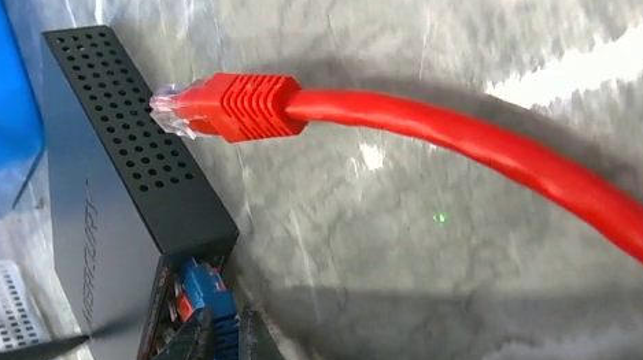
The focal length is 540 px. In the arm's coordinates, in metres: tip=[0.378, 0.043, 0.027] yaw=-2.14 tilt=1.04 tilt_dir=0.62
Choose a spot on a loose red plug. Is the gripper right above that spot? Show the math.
Loose red plug: pixel (236, 106)
Where the gripper would land: (273, 302)
Error right in the picture: about 0.004 m
Error up in the picture: about 0.060 m
Picture right, in the arm's axes = (cos(yaw), sin(yaw)) = (cos(-2.14), sin(-2.14)) = (-0.539, -0.842)
Picture up, in the arm's axes = (-sin(yaw), cos(yaw)) = (0.842, -0.539)
Move = error right * picture right + error up * picture up = 0.004 * (-0.539, -0.842) + 0.060 * (0.842, -0.539) = (0.048, -0.036) m
Target = tip + move = (0.378, 0.043) + (0.048, -0.036) = (0.426, 0.007) m
Distance to move = sqrt(0.048^2 + (-0.036)^2) = 0.060 m
Lined up (within 0.02 m)? 0.060 >= 0.02, so no
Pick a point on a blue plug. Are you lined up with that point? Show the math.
Blue plug: pixel (207, 290)
Where the gripper would land: (273, 302)
Error right in the picture: about -0.005 m
Error up in the picture: about 0.008 m
Picture right, in the arm's axes = (cos(yaw), sin(yaw)) = (cos(-2.14), sin(-2.14)) = (-0.539, -0.842)
Picture up, in the arm's axes = (-sin(yaw), cos(yaw)) = (0.842, -0.539)
Move = error right * picture right + error up * picture up = -0.005 * (-0.539, -0.842) + 0.008 * (0.842, -0.539) = (0.009, 0.000) m
Target = tip + move = (0.378, 0.043) + (0.009, 0.000) = (0.387, 0.043) m
Distance to move = sqrt(0.009^2 + 0.000^2) = 0.009 m
Lined up (within 0.02 m)? 0.009 < 0.02, so yes
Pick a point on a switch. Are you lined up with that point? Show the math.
Switch: pixel (107, 186)
Where the gripper would land: (273, 302)
Error right in the picture: about -0.055 m
Error up in the picture: about 0.022 m
Picture right, in the arm's axes = (cos(yaw), sin(yaw)) = (cos(-2.14), sin(-2.14)) = (-0.539, -0.842)
Picture up, in the arm's axes = (-sin(yaw), cos(yaw)) = (0.842, -0.539)
Move = error right * picture right + error up * picture up = -0.055 * (-0.539, -0.842) + 0.022 * (0.842, -0.539) = (0.048, 0.034) m
Target = tip + move = (0.378, 0.043) + (0.048, 0.034) = (0.426, 0.077) m
Distance to move = sqrt(0.048^2 + 0.034^2) = 0.059 m
Lined up (within 0.02 m)? 0.059 >= 0.02, so no
